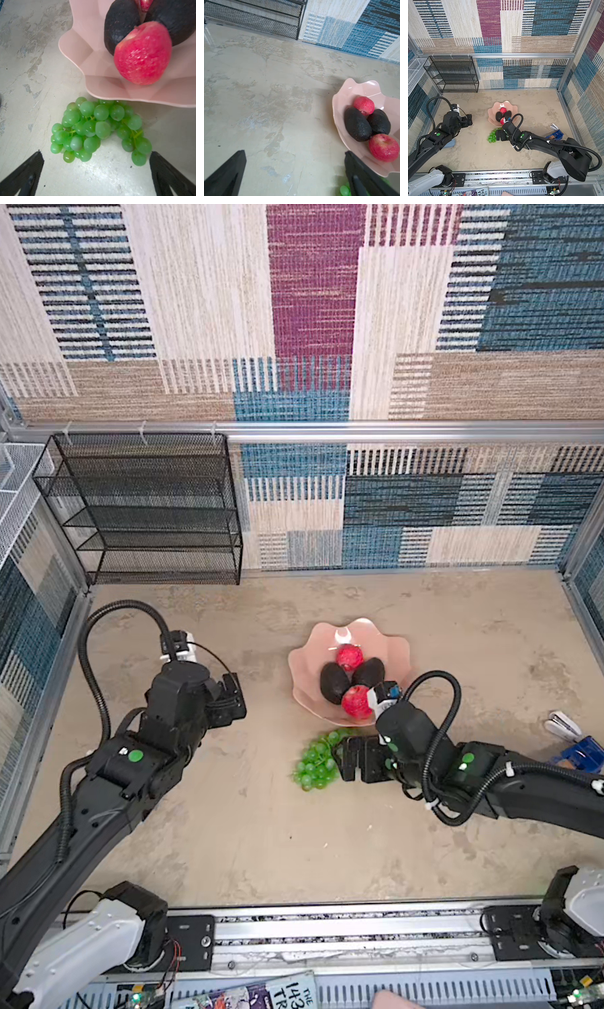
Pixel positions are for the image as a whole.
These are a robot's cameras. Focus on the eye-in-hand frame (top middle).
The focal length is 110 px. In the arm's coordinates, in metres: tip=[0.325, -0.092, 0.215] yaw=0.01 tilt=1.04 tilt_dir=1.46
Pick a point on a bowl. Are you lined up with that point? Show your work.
Bowl: pixel (338, 102)
Going straight down, the gripper lands at: (276, 165)
Gap right in the image ≈ 0.169 m
Gap up in the image ≈ 0.149 m
Image right, in the arm's axes = (cos(yaw), sin(yaw)) = (cos(0.01), sin(0.01)) = (1.000, 0.010)
Image up, in the arm's axes = (-sin(yaw), cos(yaw)) = (-0.010, 1.000)
Move = gap right × image right + gap up × image up = 0.169 × (1.000, 0.010) + 0.149 × (-0.010, 1.000) = (0.168, 0.151) m
Target = tip + move = (0.325, -0.092) + (0.168, 0.151) = (0.493, 0.059) m
Length of the move = √(0.168² + 0.151²) = 0.226 m
Lined up (within 0.02 m)? 0.226 ≥ 0.02, so no
